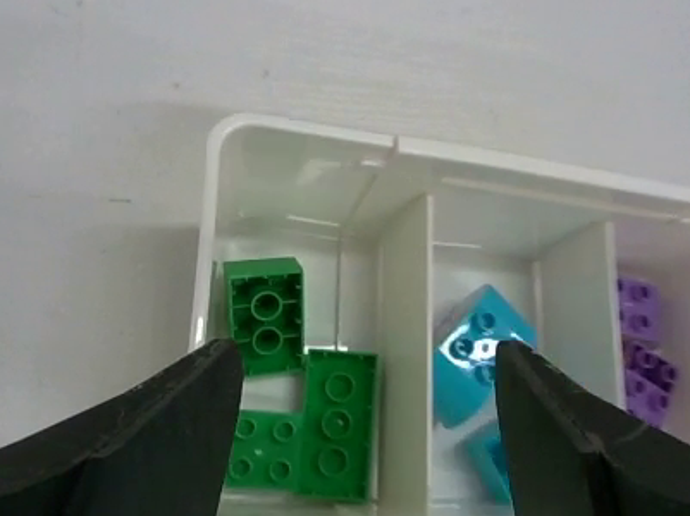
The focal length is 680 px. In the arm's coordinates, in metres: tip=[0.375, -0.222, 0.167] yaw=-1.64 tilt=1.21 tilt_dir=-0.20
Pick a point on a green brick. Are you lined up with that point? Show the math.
Green brick: pixel (264, 289)
Spot straight below the gripper: (281, 417)
Gap right in the picture ≈ -0.012 m
Gap up in the picture ≈ 0.051 m
Picture right, in the arm's axes = (cos(yaw), sin(yaw)) = (cos(-1.64), sin(-1.64)) = (-0.069, -0.998)
Picture up, in the arm's axes = (-sin(yaw), cos(yaw)) = (0.998, -0.069)
Move = gap right × picture right + gap up × picture up = -0.012 × (-0.069, -0.998) + 0.051 × (0.998, -0.069) = (0.052, 0.008) m
Target = tip + move = (0.375, -0.222) + (0.052, 0.008) = (0.427, -0.214) m
Distance to move = √(0.052² + 0.008²) = 0.053 m
Lined up (within 0.02 m)? 0.053 ≥ 0.02, so no
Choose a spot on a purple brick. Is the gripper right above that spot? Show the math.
Purple brick: pixel (637, 298)
Spot straight below the gripper: (281, 417)
Gap right in the picture ≈ 0.178 m
Gap up in the picture ≈ 0.063 m
Picture right, in the arm's axes = (cos(yaw), sin(yaw)) = (cos(-1.64), sin(-1.64)) = (-0.069, -0.998)
Picture up, in the arm's axes = (-sin(yaw), cos(yaw)) = (0.998, -0.069)
Move = gap right × picture right + gap up × picture up = 0.178 × (-0.069, -0.998) + 0.063 × (0.998, -0.069) = (0.051, -0.182) m
Target = tip + move = (0.375, -0.222) + (0.051, -0.182) = (0.426, -0.404) m
Distance to move = √(0.051² + (-0.182)²) = 0.189 m
Lined up (within 0.02 m)? 0.189 ≥ 0.02, so no
